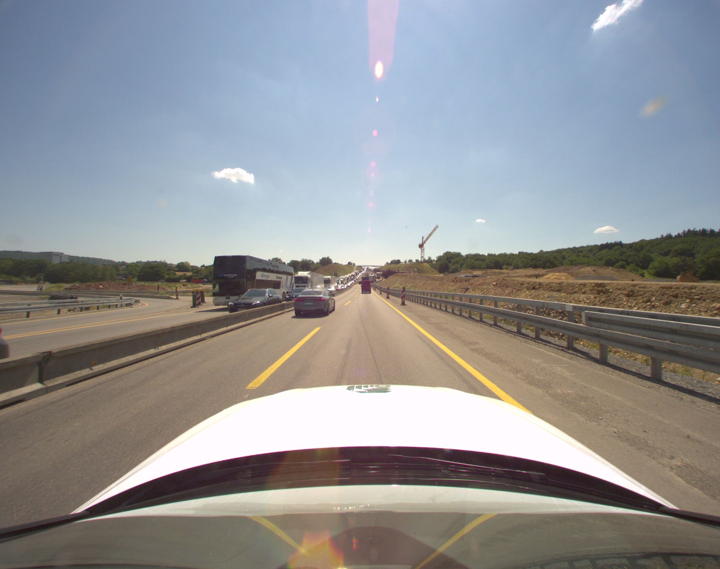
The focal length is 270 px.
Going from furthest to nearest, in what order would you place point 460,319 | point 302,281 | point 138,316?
point 302,281
point 138,316
point 460,319

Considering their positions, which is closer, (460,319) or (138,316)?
(460,319)

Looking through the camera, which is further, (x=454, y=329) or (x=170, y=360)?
(x=454, y=329)

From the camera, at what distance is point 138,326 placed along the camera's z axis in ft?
37.4

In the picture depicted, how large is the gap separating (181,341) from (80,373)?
8.56 feet

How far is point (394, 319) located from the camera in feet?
41.7

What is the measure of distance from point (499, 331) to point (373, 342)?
15.8 feet

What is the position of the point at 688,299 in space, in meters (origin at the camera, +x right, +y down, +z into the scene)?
(12.53, 0.62, 10.45)

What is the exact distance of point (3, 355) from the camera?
13.8 ft

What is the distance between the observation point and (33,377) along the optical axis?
152 inches

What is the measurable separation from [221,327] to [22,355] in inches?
204

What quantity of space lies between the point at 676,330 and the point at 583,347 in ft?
9.79

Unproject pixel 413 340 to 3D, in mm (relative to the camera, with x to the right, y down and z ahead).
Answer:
(1347, 1597, 7543)

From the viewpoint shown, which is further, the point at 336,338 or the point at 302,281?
the point at 302,281

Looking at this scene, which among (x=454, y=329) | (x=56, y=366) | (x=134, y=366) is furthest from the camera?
(x=454, y=329)

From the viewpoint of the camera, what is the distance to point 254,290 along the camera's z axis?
16.7 m

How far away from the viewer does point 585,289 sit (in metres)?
16.1

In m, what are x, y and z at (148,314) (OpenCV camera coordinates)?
(-13.74, 1.99, 17.12)

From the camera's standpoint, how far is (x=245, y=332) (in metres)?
9.28

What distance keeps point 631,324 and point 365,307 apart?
51.5 ft

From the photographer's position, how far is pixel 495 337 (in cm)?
806

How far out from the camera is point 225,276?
64.2ft

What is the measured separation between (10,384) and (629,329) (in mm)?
9527
